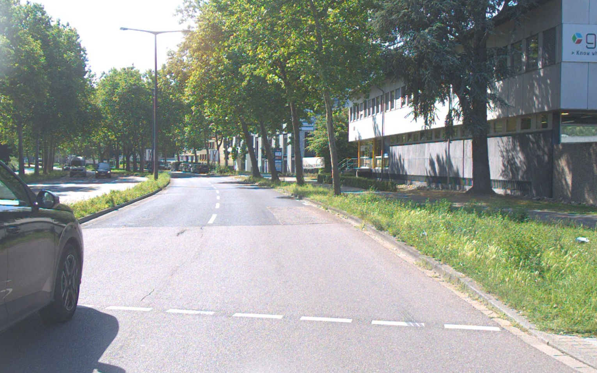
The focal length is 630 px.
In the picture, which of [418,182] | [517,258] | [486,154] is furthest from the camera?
[418,182]

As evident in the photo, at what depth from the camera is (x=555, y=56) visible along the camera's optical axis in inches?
1064

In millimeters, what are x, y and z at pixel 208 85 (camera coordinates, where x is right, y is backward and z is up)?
(-6497, -44974, 6948)

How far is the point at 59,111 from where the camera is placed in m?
63.7

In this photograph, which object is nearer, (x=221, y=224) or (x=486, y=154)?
(x=221, y=224)

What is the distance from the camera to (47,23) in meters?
65.7

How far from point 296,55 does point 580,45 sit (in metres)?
12.1

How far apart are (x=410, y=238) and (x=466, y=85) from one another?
16822 millimetres

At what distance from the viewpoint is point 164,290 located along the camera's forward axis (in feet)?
25.0

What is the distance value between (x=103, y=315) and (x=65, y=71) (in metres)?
64.9

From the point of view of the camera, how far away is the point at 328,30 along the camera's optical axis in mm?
23135

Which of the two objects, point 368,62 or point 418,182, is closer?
point 368,62

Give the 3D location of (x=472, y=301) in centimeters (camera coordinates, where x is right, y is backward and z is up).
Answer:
(190, -696, -119)

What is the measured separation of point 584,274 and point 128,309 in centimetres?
542

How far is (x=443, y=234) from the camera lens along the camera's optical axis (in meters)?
10.7

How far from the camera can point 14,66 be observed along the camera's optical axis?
46.4m

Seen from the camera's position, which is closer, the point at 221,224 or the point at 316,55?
the point at 221,224

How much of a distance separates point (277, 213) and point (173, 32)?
1273 inches

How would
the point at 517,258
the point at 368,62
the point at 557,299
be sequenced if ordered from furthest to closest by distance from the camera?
the point at 368,62, the point at 517,258, the point at 557,299

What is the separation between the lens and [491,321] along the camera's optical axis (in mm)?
6163

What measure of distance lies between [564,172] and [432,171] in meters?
16.2

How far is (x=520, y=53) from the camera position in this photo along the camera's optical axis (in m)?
25.9

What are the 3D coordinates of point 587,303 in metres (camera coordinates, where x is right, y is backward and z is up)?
(2.83, -6.26, -1.10)
